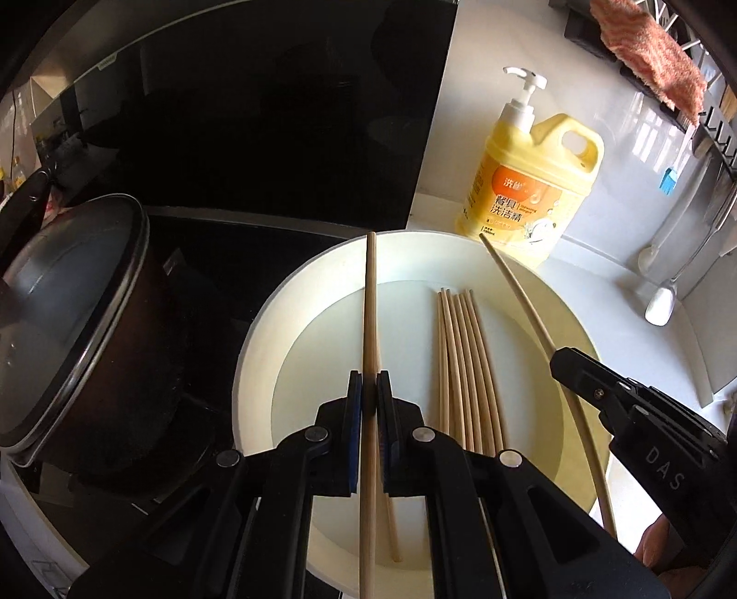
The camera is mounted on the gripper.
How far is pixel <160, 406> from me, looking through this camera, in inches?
approx. 4.9 inches
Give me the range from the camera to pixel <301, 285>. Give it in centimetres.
approx. 20.5 centimetres
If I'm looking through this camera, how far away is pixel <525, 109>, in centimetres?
approx. 19.1 centimetres
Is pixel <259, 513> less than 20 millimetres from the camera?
no
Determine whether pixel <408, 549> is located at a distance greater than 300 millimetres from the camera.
no
